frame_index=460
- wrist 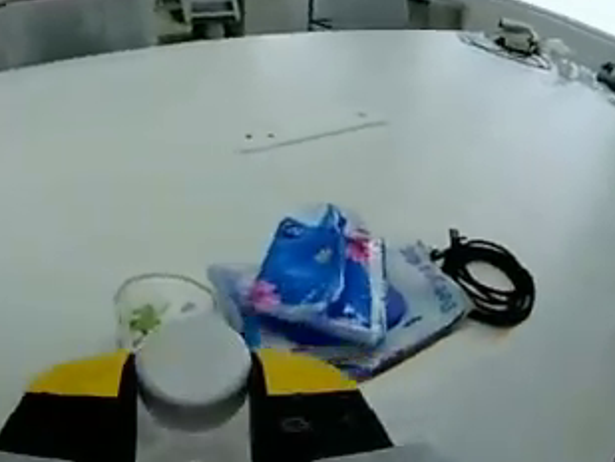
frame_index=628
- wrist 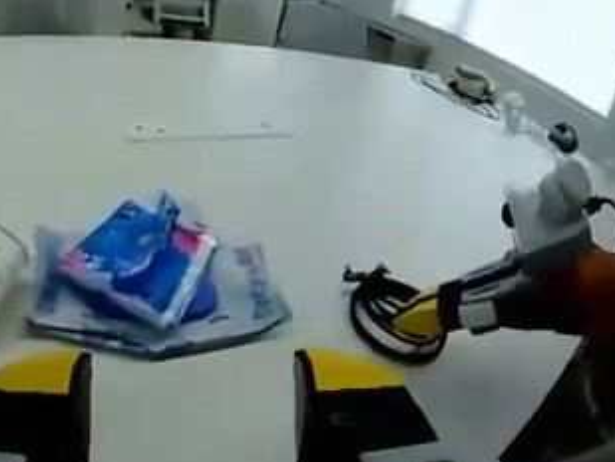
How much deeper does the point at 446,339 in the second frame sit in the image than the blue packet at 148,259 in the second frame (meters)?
0.098
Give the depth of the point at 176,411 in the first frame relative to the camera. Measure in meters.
0.096
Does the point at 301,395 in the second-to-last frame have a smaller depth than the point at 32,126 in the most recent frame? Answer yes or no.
yes
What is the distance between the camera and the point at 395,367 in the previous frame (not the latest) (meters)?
0.319
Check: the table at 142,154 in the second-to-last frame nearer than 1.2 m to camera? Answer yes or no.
yes
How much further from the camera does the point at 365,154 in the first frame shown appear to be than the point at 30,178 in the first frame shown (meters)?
0.154
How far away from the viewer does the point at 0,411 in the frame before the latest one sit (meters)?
0.217
